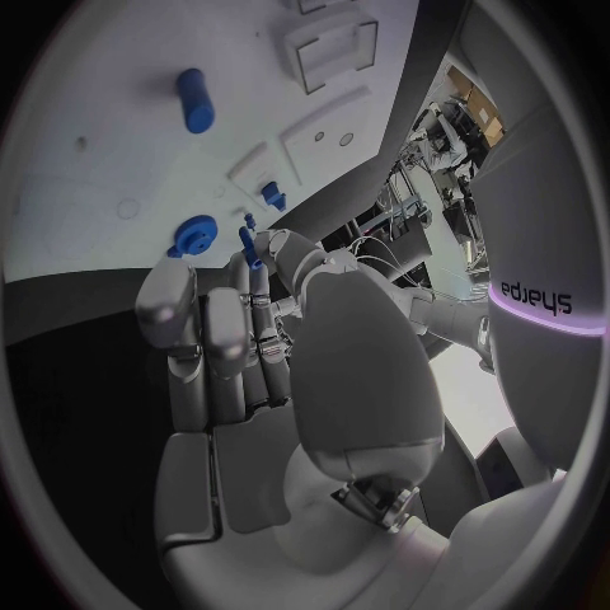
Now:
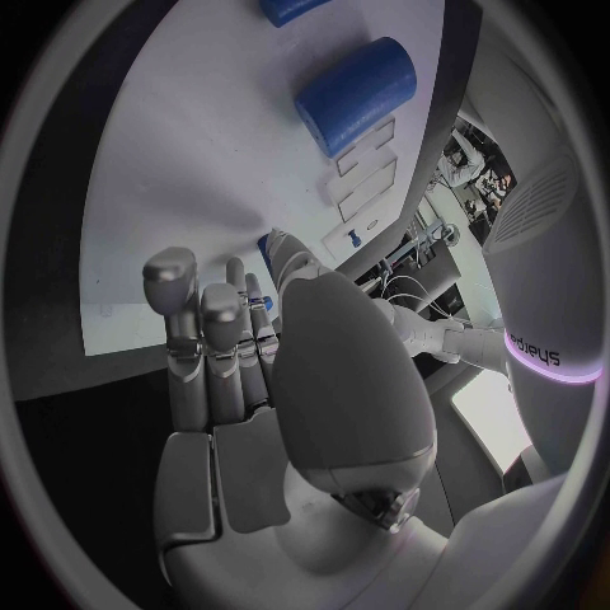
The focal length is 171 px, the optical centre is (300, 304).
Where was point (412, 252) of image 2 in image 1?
[385, 224]
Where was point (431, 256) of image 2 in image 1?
[404, 230]
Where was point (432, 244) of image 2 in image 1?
[406, 219]
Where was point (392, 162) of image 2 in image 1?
[373, 28]
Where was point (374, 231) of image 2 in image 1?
[347, 155]
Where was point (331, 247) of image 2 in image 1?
[293, 151]
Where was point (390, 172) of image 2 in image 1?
[371, 43]
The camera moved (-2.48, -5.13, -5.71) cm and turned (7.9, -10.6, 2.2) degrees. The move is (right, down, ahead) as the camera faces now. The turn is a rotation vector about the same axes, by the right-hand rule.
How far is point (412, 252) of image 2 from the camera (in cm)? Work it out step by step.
Match in image 1: (385, 224)
Lens distortion: too large to triangulate
Estimated depth ≈ 132.1 cm
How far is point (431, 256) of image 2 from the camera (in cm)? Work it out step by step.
Match in image 1: (404, 230)
Lens distortion: too large to triangulate
Estimated depth ≈ 124.1 cm
